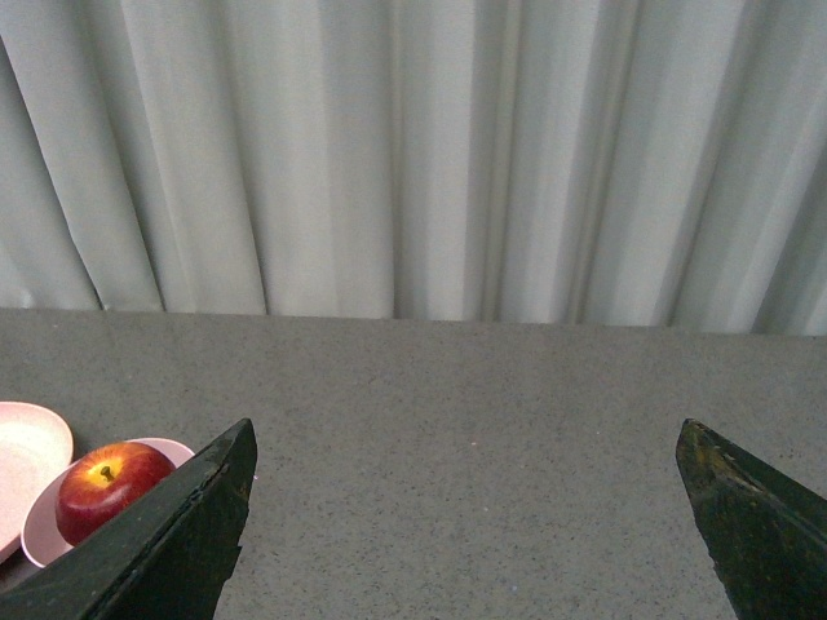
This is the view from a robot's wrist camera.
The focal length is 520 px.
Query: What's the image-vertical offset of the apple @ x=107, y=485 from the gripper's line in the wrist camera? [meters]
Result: 0.202 m down.
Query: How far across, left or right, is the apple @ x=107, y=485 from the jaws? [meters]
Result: 0.216 m to the left.
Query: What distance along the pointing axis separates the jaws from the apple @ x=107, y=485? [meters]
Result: 0.165 m.
